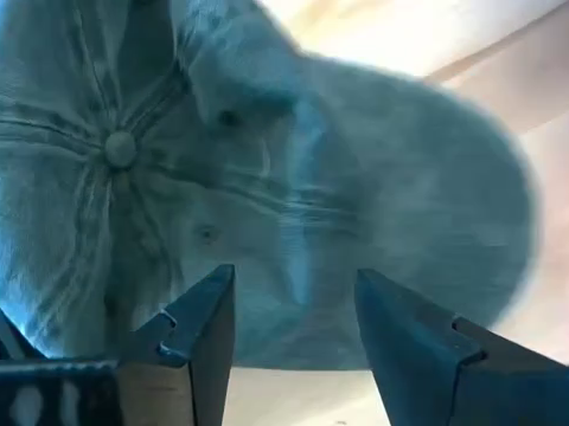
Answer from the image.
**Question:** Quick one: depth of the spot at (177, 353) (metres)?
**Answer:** I'd say 0.06 metres.

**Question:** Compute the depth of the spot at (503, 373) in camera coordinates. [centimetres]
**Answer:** Its depth is about 5 centimetres.

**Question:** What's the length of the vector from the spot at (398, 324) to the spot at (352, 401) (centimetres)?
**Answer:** It's about 16 centimetres.

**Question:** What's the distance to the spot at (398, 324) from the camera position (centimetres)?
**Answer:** I'd say 8 centimetres.

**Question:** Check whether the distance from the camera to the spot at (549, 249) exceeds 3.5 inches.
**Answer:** Yes.

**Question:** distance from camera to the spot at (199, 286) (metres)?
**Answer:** Roughly 0.09 metres from the viewpoint.

